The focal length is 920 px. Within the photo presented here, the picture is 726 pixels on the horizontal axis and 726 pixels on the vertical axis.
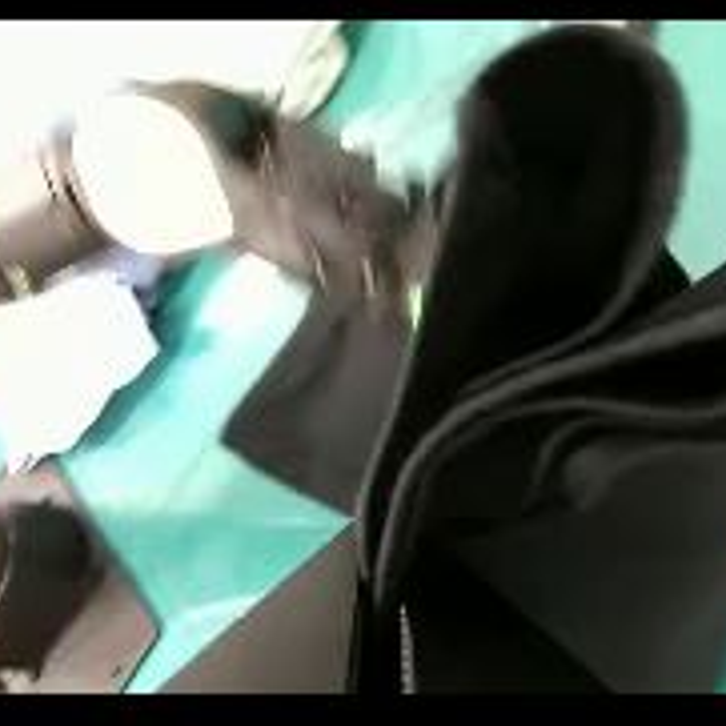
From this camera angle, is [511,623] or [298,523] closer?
[511,623]

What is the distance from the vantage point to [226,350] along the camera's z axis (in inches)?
27.55

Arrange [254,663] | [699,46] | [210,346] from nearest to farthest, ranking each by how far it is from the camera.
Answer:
[254,663] → [699,46] → [210,346]

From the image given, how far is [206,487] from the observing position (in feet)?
2.246

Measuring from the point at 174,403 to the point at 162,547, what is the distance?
114mm

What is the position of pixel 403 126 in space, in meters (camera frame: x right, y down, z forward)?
(0.026, -0.156, 0.616)

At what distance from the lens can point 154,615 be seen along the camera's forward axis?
0.686 meters

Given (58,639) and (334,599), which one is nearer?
(334,599)

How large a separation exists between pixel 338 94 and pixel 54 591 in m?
0.449

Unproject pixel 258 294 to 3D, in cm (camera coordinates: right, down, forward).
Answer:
(-7.8, -5.1, 68.9)

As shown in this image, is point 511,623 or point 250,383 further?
point 250,383

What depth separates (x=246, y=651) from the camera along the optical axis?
0.363 feet

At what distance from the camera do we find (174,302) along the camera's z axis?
2.465 feet

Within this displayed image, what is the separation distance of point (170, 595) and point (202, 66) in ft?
1.427

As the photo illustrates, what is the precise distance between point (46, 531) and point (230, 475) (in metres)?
0.182

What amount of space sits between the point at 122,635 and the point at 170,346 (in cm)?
23.1

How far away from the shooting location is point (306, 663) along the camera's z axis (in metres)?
0.109

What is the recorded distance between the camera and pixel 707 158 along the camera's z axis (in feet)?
1.603

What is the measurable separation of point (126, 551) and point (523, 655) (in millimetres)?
662

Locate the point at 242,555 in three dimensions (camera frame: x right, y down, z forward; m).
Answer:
(-0.086, 0.137, 0.645)

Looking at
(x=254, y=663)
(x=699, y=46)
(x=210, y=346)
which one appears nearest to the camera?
(x=254, y=663)

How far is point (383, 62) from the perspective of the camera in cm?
65.1

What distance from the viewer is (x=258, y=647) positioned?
0.368ft
